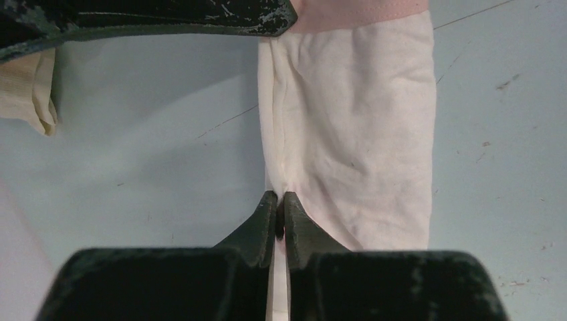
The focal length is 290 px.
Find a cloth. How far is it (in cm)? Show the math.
Pixel: (347, 93)
Edges: (261, 125), (433, 125)
Size in pixels = 433 - 261 = 172 px
Real size ≈ 7.9 cm
Distance = focal length * real size / size in pixels = 290 * 7.9 / 172 = 13.3 cm
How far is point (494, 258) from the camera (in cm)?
14.1
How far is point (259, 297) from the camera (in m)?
0.056
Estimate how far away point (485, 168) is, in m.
0.129
